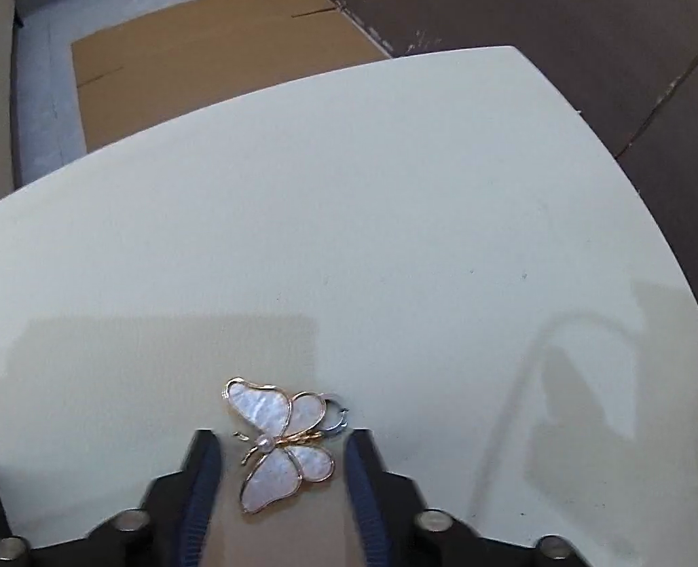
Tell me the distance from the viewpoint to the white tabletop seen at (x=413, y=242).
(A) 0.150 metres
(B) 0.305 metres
A
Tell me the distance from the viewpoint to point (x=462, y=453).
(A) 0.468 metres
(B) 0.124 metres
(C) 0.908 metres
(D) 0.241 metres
B
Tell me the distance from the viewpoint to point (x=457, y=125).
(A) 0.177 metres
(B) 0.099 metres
A
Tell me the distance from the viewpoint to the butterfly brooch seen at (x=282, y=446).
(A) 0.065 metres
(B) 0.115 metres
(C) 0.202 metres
B
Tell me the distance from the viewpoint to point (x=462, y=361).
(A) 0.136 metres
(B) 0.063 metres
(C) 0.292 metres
A
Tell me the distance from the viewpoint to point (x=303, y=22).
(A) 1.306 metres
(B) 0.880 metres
B
